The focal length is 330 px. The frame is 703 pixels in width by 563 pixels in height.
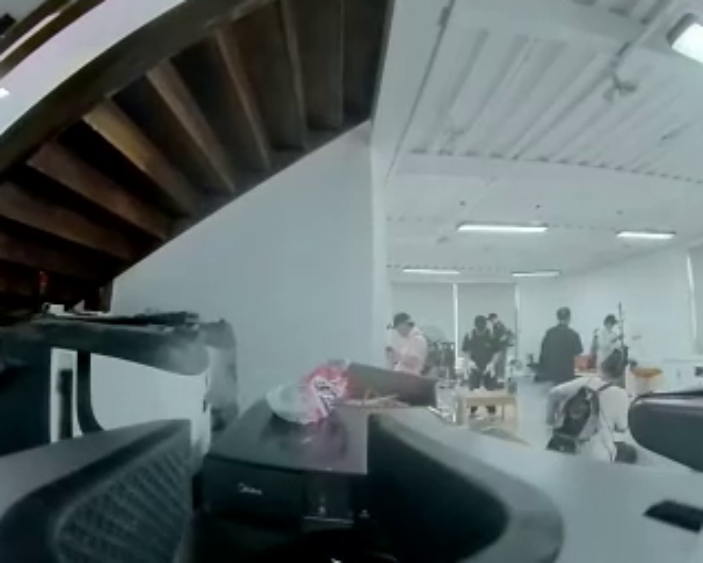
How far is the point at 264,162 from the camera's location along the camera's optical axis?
212.3 cm

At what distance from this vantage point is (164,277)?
2191 millimetres

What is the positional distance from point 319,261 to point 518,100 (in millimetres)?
2012

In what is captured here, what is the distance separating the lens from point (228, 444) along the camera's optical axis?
71.5 centimetres

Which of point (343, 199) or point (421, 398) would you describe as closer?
point (421, 398)

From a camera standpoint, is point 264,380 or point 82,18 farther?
point 264,380

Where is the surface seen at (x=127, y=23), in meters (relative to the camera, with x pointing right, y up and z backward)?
(-0.856, 1.034, -0.913)

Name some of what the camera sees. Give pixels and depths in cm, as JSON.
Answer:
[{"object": "brown staircase", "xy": [89, 115], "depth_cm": 94.6}]

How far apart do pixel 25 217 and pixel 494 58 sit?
9.506 feet

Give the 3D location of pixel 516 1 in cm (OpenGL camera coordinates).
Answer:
(91.4, 139.6, -134.6)

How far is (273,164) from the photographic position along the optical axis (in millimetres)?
2272

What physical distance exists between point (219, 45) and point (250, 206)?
50.71 inches

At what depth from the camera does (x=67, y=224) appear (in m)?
1.392

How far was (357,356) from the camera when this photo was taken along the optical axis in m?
2.308

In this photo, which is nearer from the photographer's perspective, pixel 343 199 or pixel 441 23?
pixel 441 23

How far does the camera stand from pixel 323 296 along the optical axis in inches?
91.01

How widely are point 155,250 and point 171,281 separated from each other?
26.3 centimetres

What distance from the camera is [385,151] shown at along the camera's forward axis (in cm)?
264.8
